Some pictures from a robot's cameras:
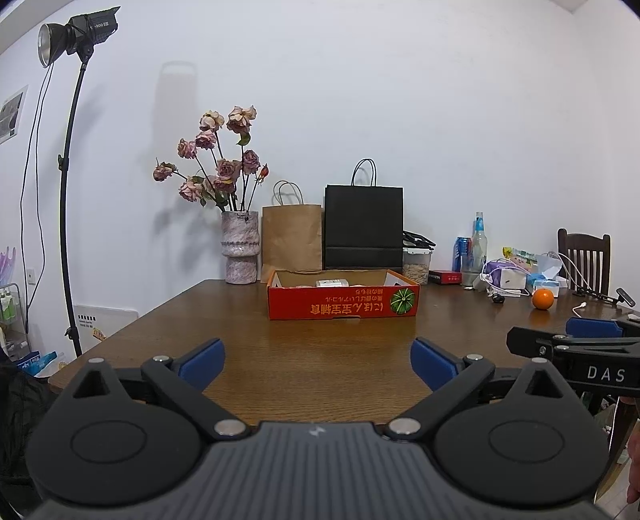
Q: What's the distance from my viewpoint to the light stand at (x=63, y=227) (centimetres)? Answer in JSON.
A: {"answer_cm": 70.3}
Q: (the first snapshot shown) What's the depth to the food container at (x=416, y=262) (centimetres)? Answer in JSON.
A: {"answer_cm": 97.3}
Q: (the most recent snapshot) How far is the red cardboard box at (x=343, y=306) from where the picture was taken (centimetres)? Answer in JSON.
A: {"answer_cm": 61.9}
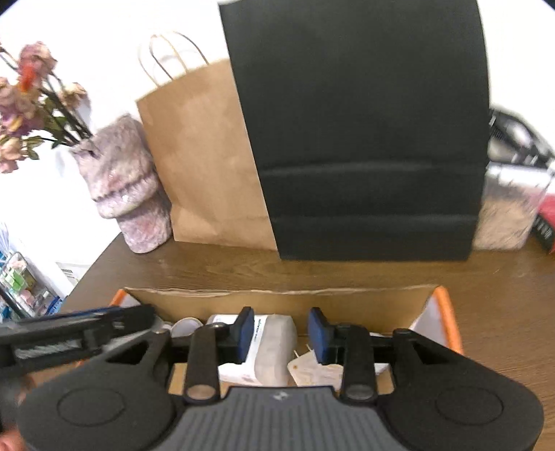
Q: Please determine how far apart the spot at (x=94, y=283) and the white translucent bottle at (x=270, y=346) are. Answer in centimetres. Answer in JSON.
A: {"answer_cm": 41.6}
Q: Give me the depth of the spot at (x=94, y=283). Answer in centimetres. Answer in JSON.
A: {"answer_cm": 43.0}
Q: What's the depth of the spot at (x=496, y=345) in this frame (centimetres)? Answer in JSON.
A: {"answer_cm": 17.9}
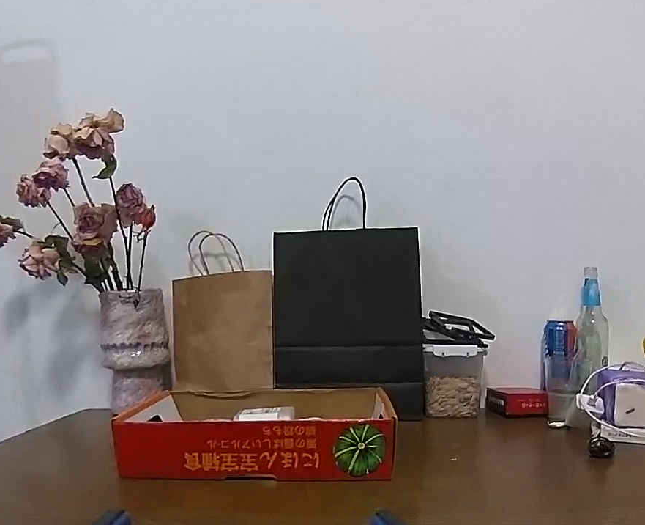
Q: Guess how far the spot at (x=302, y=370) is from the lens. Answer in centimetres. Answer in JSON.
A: {"answer_cm": 92.3}
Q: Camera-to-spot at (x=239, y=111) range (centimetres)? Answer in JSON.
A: {"answer_cm": 108.4}
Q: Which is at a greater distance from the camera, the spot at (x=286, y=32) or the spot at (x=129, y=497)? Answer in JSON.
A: {"answer": "spot at (x=286, y=32)"}
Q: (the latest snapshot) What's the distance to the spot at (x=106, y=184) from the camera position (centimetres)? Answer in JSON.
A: {"answer_cm": 110.0}
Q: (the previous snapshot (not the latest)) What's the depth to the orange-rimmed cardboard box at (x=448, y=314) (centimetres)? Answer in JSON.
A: {"answer_cm": 16.1}
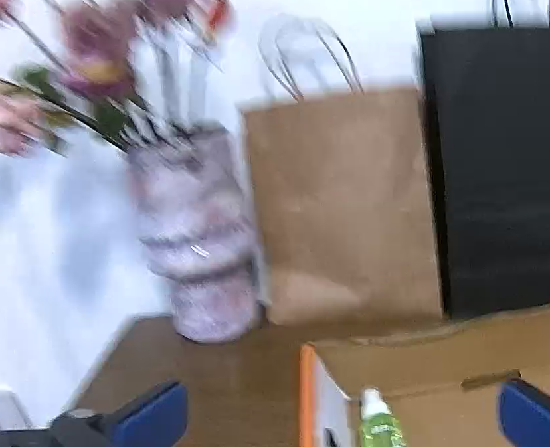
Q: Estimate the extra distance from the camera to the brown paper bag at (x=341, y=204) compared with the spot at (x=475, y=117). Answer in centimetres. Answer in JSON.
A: {"answer_cm": 9.1}
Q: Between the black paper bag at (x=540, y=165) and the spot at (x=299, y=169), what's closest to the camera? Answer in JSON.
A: {"answer": "black paper bag at (x=540, y=165)"}
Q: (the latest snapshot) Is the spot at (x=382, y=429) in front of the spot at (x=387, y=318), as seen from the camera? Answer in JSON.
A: {"answer": true}
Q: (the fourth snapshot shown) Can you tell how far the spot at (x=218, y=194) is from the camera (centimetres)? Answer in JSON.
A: {"answer_cm": 53.7}
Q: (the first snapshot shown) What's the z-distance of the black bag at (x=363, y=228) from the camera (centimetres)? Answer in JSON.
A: {"answer_cm": 94.6}
